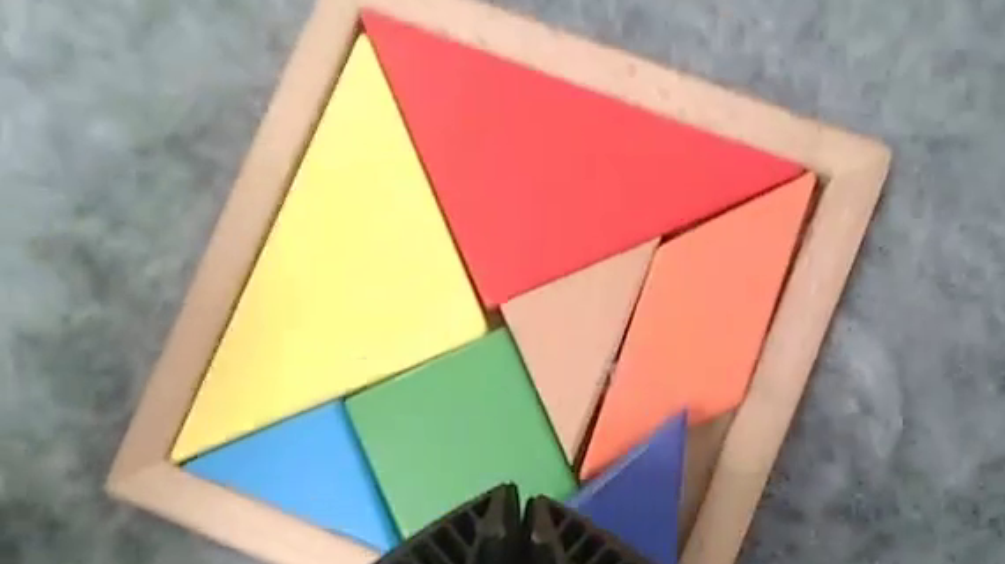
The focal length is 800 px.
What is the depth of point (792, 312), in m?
0.156
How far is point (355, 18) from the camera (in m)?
0.168
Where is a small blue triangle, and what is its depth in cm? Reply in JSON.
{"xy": [304, 466], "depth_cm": 16.0}
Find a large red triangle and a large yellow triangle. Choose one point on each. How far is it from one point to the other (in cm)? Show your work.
Large red triangle: pixel (554, 175), depth ≈ 16.1 cm
Large yellow triangle: pixel (358, 291), depth ≈ 16.2 cm
Difference in the image plane ≈ 4.6 cm
Depth difference = 16.2 - 16.1 = 0.1 cm
Distance = √(difference in the image plane² + depth difference²) = √(4.6² + 0.1²) = 4.6 cm
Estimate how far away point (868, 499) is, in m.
0.159
